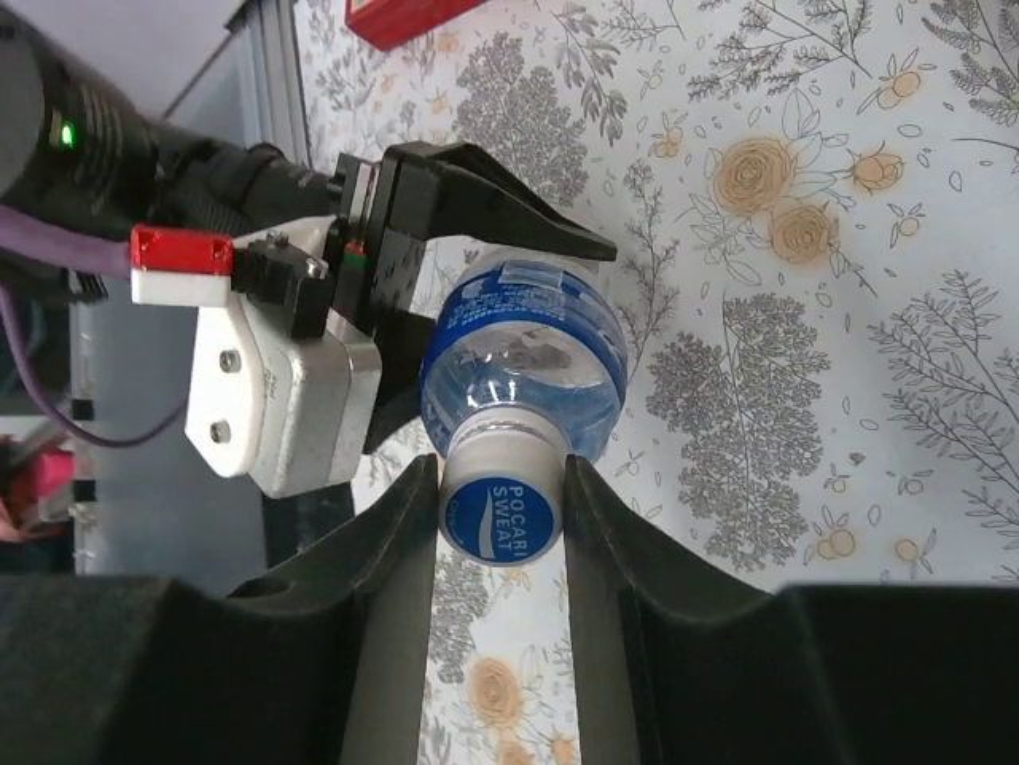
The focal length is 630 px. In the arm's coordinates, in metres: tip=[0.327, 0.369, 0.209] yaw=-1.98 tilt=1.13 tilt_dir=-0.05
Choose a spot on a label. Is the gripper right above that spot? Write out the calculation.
Label: at (500, 521)
Spot straight below the gripper: (504, 469)
Gap right in the image ≈ 0.007 m
Gap up in the image ≈ -0.011 m
Image right, in the arm's axes = (cos(yaw), sin(yaw)) = (cos(-1.98), sin(-1.98)) = (-0.398, -0.917)
Image up, in the arm's axes = (-sin(yaw), cos(yaw)) = (0.917, -0.398)
Move = gap right × image right + gap up × image up = 0.007 × (-0.398, -0.917) + (-0.011) × (0.917, -0.398) = (-0.013, -0.002) m
Target = tip + move = (0.327, 0.369) + (-0.013, -0.002) = (0.314, 0.367) m
Distance to move = √((-0.013)² + (-0.002)²) = 0.013 m
Lined up (within 0.02 m)? 0.013 < 0.02, so yes
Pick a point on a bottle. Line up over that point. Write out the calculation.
Bottle: at (526, 359)
Spot straight below the gripper: (504, 469)
Gap right in the image ≈ -0.003 m
Gap up in the image ≈ 0.029 m
Image right, in the arm's axes = (cos(yaw), sin(yaw)) = (cos(-1.98), sin(-1.98)) = (-0.398, -0.917)
Image up, in the arm's axes = (-sin(yaw), cos(yaw)) = (0.917, -0.398)
Move = gap right × image right + gap up × image up = -0.003 × (-0.398, -0.917) + 0.029 × (0.917, -0.398) = (0.028, -0.009) m
Target = tip + move = (0.327, 0.369) + (0.028, -0.009) = (0.355, 0.360) m
Distance to move = √(0.028² + (-0.009)²) = 0.029 m
Lined up to begin with (within 0.02 m)? 0.029 ≥ 0.02, so no
